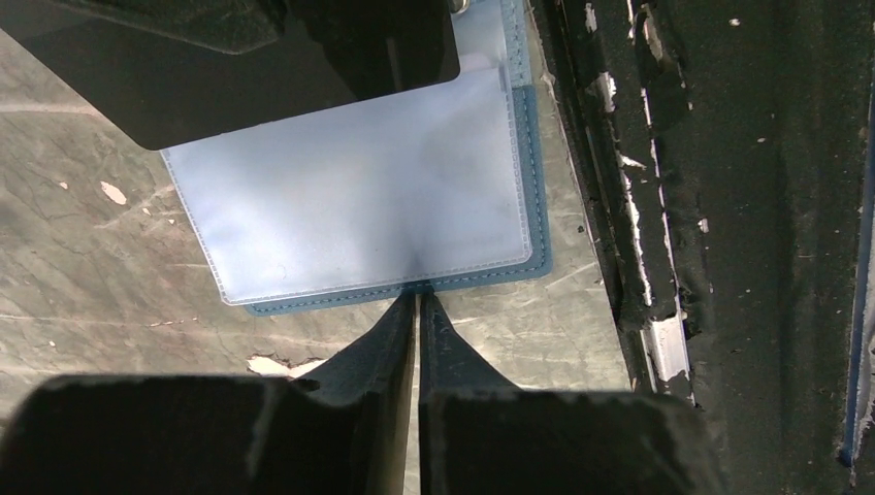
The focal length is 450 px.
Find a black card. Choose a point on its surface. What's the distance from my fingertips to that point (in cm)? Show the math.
Where the fingertips would meet: pixel (418, 302), depth ~ 14.9 cm
Black card: pixel (335, 52), depth ~ 9.8 cm
Forward = object depth - fingertip depth = 9.8 - 14.9 = -5.1 cm
Right of the fingertips ~ -1.6 cm
Down from the fingertips ~ -6.1 cm
Straight-line distance = sqrt(forward**2 + right**2 + down**2) = sqrt((-5.1)**2 + (-1.6)**2 + (-6.1)**2) = 8.1 cm
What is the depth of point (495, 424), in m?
0.032
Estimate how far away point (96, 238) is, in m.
0.147
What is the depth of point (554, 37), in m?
0.108
